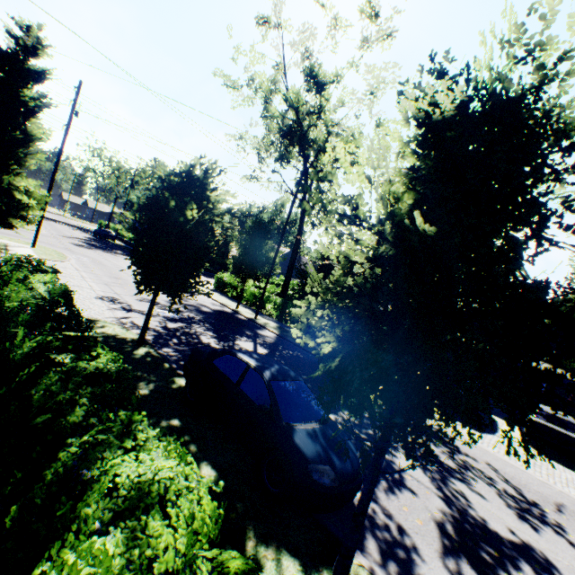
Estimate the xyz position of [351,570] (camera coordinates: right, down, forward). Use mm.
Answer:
(921, 4050, 4121)

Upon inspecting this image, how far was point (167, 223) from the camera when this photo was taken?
30.1ft

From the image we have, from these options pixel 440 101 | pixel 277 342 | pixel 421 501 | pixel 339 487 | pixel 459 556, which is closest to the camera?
pixel 440 101

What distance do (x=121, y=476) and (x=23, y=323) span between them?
390 cm

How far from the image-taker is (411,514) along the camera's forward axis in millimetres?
5848

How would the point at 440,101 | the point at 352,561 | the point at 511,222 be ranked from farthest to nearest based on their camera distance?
the point at 352,561 > the point at 511,222 > the point at 440,101

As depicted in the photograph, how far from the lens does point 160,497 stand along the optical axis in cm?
259

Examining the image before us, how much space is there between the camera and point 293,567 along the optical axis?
3885 mm

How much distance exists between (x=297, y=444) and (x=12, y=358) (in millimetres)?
4677

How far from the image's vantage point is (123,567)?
2.06 m

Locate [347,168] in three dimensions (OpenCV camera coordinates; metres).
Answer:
(0.71, -1.42, 3.43)

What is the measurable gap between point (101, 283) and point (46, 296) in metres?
10.7

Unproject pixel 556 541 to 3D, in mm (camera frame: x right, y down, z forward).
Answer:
(6095, 5749, 6512)

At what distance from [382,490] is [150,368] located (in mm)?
6562

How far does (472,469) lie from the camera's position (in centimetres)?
865

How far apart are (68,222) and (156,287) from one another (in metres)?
63.6

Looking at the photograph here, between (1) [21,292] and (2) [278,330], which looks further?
(2) [278,330]

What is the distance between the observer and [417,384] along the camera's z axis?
10.2ft

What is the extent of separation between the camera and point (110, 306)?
499 inches

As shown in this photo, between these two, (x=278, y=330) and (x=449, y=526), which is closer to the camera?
(x=449, y=526)

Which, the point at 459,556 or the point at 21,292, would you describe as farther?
the point at 21,292

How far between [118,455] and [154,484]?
71cm

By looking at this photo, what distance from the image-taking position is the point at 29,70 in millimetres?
15289
